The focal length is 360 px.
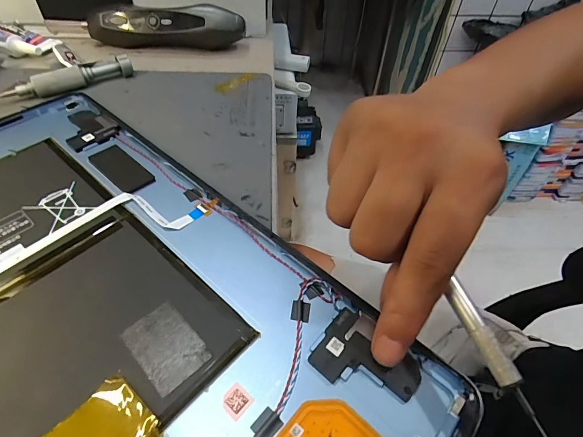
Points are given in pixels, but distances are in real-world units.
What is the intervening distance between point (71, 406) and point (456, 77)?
236mm

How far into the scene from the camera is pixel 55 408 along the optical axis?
0.423 feet

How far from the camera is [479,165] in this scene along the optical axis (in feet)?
0.426

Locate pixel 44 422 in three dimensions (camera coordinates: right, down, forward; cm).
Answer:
(-8.8, 7.3, 12.6)

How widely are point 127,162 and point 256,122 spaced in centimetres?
9.2

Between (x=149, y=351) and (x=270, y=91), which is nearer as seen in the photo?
(x=149, y=351)

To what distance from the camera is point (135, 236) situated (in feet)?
0.594

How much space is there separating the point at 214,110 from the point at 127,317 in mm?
167

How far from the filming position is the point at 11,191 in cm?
19.8

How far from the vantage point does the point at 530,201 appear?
137.8cm

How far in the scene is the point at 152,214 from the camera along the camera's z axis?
7.65 inches

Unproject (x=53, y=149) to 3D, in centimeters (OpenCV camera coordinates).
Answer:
(-15.2, -4.4, 22.3)

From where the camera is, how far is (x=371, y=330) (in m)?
0.155

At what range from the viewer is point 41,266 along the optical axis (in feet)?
0.552

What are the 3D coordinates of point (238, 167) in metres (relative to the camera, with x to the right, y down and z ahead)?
(-0.034, -0.032, 0.224)

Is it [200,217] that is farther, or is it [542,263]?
[542,263]

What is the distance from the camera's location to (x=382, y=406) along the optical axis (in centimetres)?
14.0

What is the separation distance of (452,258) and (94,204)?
0.180 m

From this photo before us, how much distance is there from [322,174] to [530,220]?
2.622 feet

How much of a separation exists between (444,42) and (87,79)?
3.668ft

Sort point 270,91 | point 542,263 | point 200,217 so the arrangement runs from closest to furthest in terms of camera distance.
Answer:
point 200,217
point 270,91
point 542,263

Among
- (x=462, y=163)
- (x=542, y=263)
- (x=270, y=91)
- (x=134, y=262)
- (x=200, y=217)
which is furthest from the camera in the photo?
(x=542, y=263)

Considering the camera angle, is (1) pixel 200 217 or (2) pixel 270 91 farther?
(2) pixel 270 91
